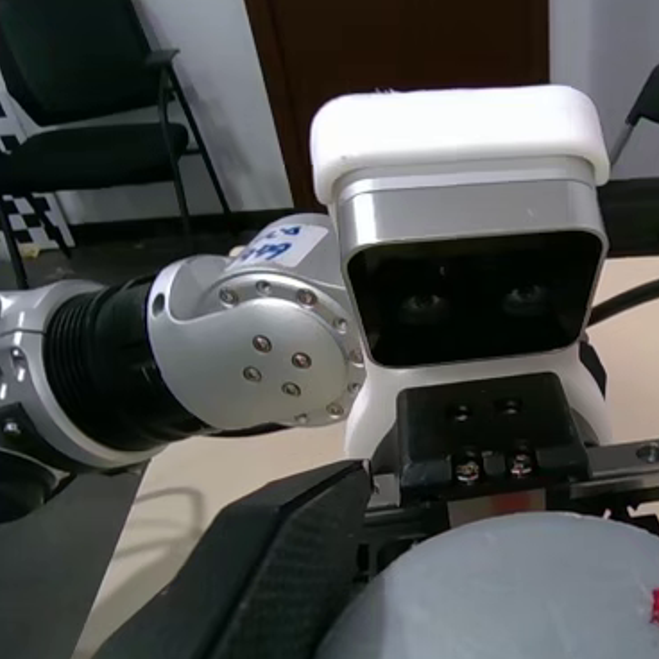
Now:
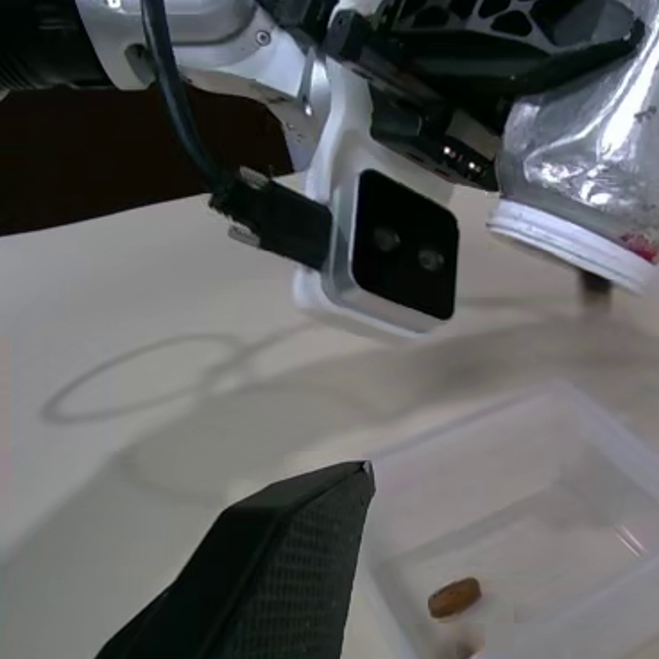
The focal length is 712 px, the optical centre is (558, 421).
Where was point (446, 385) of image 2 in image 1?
hidden
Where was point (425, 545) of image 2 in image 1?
out of view
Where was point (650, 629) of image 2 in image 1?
out of view
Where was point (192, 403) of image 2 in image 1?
hidden
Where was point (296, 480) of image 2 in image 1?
on the gripper
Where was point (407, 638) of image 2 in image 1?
out of view
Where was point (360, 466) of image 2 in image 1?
on the gripper
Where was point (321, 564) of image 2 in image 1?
on the gripper
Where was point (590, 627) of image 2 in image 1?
out of view
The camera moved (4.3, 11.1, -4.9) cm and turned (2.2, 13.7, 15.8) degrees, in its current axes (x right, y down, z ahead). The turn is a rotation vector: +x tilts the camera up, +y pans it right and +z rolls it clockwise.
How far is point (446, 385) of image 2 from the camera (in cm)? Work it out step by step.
In image 1: hidden, so can't triangulate
Depth by eye ≈ 38.3 cm
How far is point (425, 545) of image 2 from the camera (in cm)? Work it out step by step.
In image 1: out of view, so can't triangulate
Depth by eye ≈ 28.4 cm
